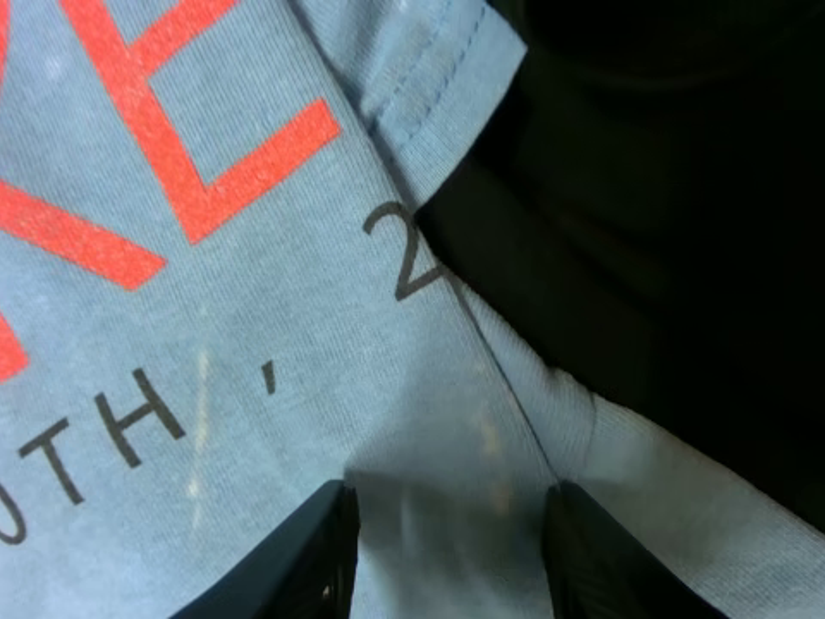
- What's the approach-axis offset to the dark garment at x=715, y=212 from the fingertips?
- The dark garment at x=715, y=212 is 17 mm ahead.
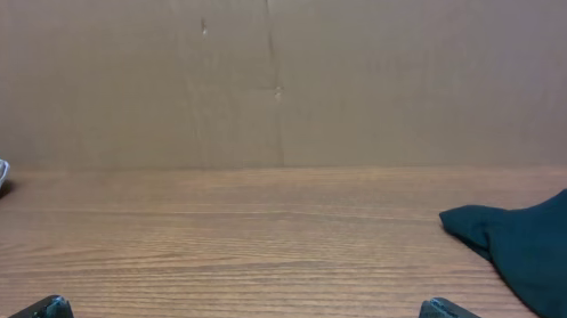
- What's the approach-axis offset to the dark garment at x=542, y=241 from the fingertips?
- The dark garment at x=542, y=241 is 228 mm ahead.
